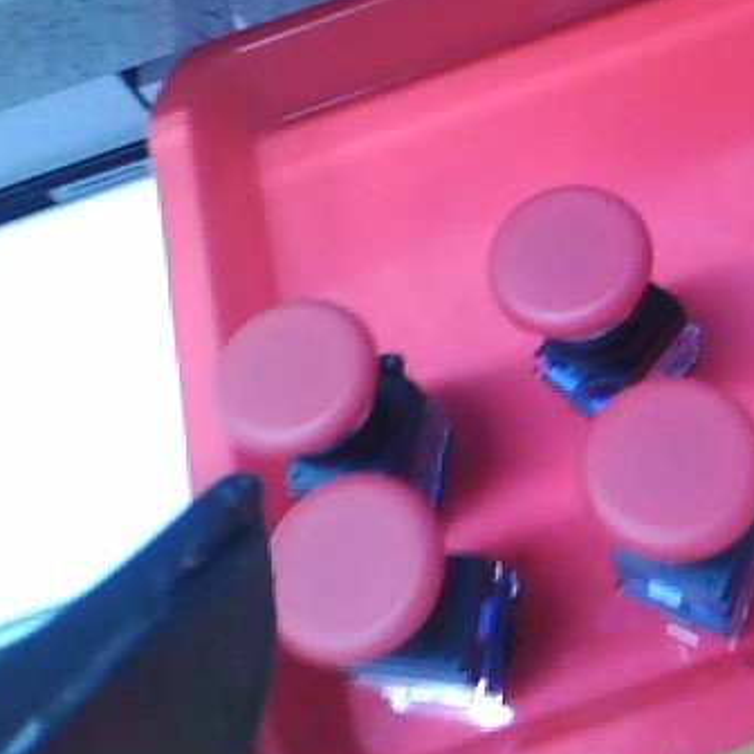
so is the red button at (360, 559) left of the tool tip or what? Yes
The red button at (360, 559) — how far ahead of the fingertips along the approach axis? 87 mm
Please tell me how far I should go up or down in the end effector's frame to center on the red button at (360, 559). Down by 65 mm
